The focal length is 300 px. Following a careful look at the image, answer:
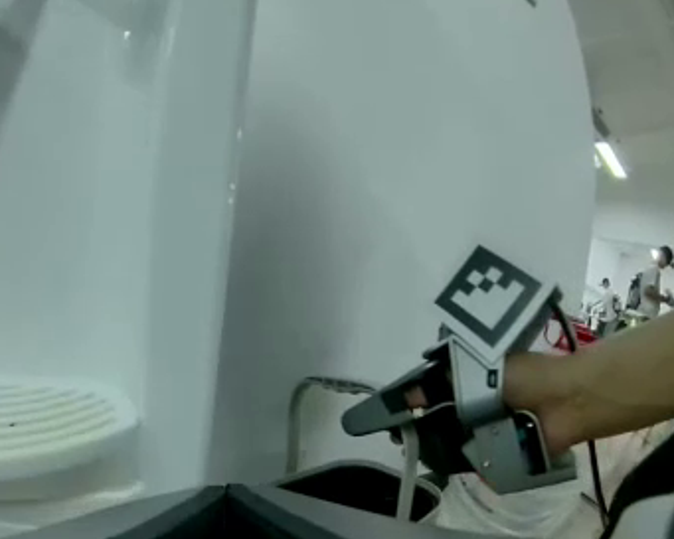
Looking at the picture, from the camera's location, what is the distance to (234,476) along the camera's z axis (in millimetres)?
351

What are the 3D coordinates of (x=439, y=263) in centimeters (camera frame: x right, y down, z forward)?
(16.4, -1.3, 50.6)

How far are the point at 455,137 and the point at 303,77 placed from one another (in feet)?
0.885

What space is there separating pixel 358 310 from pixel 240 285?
17.3 centimetres

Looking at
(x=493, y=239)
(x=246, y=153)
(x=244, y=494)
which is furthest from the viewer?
(x=493, y=239)

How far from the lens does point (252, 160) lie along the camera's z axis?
1.133ft

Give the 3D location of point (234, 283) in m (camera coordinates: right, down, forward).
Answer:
(-0.119, 0.013, 0.340)

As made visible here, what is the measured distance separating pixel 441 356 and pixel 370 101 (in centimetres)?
35.8

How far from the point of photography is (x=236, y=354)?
13.62 inches

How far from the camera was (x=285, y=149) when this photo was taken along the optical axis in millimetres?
367

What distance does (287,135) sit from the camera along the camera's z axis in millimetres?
367

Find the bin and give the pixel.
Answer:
[358,486]

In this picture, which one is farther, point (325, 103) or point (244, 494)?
point (325, 103)

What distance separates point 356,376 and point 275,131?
0.349m

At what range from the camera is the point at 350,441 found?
44.9cm

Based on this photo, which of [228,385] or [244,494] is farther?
[228,385]

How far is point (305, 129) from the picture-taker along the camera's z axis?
1.243ft

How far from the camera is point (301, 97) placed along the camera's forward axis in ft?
1.233
